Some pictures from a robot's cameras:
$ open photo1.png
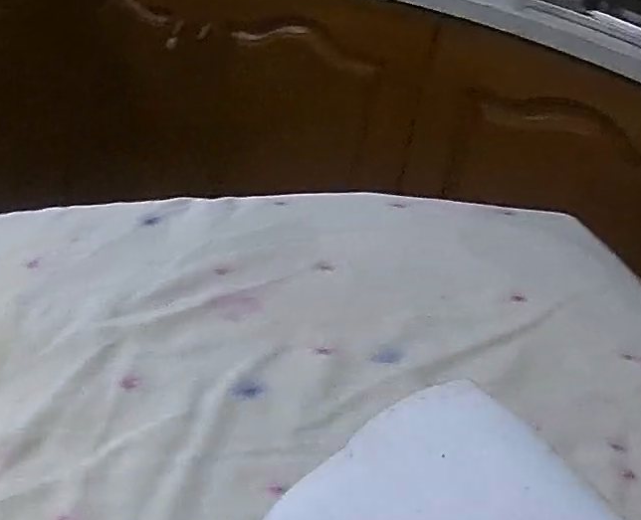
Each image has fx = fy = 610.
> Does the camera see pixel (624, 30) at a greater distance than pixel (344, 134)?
No
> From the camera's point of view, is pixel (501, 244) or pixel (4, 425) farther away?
Probably pixel (501, 244).
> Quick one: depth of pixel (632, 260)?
The depth is 29.9 inches.
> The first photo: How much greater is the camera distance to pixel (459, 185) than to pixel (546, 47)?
About 5.9 inches further away.
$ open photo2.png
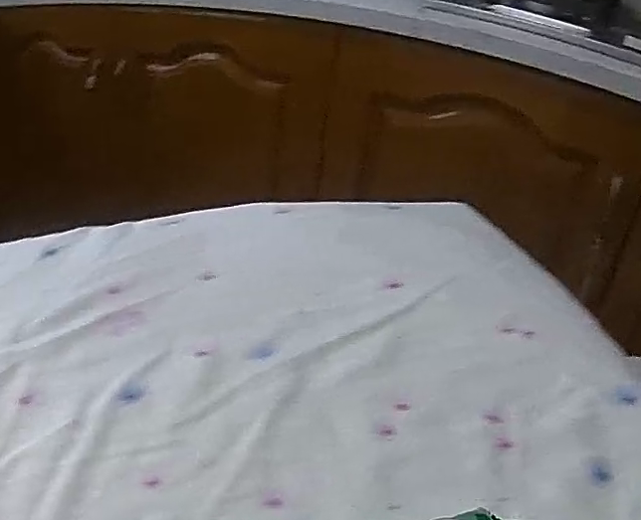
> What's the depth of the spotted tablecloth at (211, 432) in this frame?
Approximately 11.0 inches.
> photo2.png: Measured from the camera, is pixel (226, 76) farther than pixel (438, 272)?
Yes
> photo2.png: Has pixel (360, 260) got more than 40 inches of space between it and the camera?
No
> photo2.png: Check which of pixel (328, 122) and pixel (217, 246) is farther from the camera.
My answer is pixel (328, 122).
